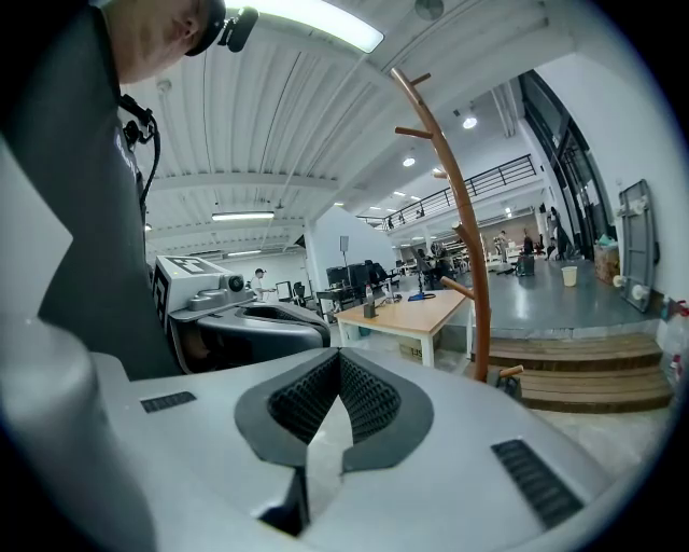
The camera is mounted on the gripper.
Looking through the camera, the rack at pixel [472, 248] is about 0.3 metres away.
Point [489, 347] lies at a distance from the rack at pixel [472, 248] of about 0.2 metres.
From the viewpoint, point [277, 167] is farther than point [489, 347] by approximately 1.9 metres.
The image puts point [253, 359] at a depth of 0.1 metres.
From the viewpoint of this photo, point [307, 176] is 2.6 metres away.
